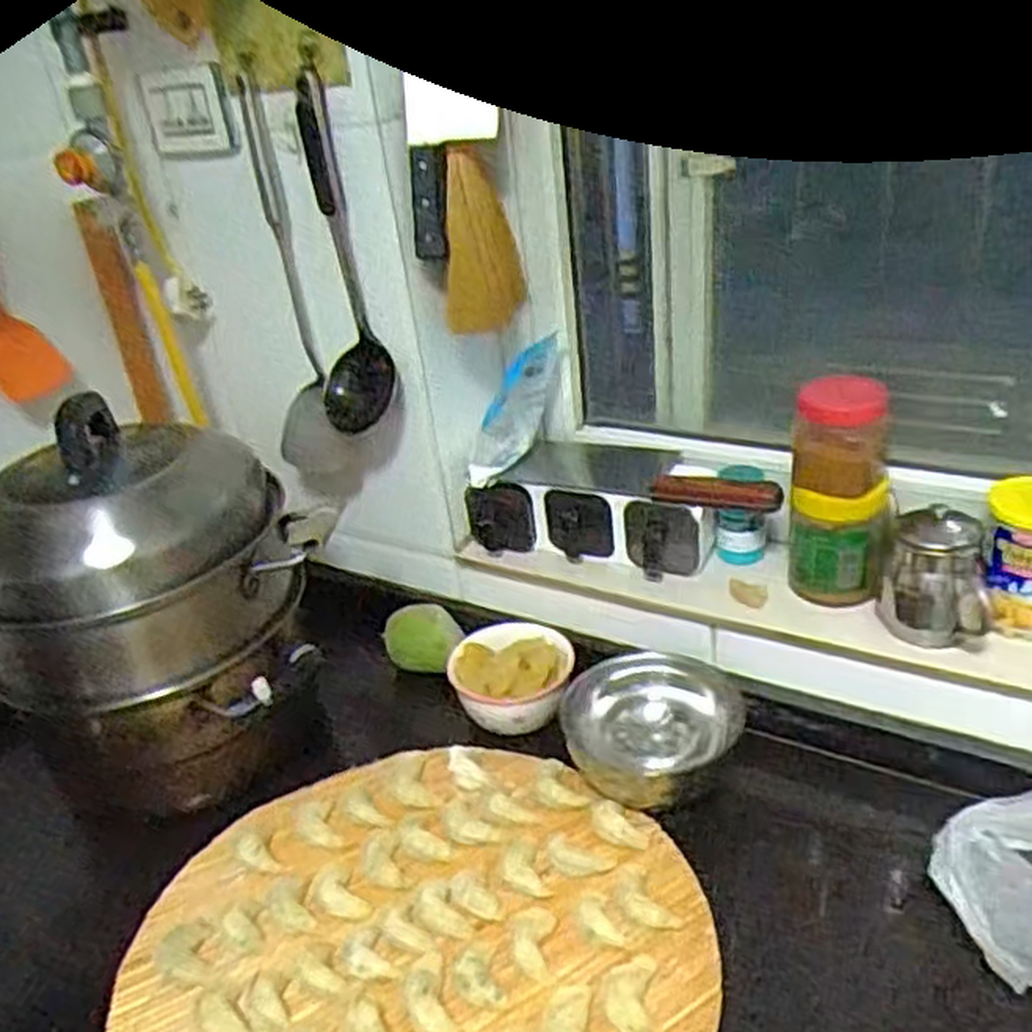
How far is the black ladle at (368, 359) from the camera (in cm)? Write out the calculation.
Opposite edges: (312, 50), (351, 435)
Real span ≈ 37.8 cm
Apparent span = √((351 − 312)² + (435 − 50)²) = 387 px
Focal length ≈ 920 px
Distance = focal length × real span ÷ apparent span = 920 × 37.8 ÷ 387 = 89.9 cm
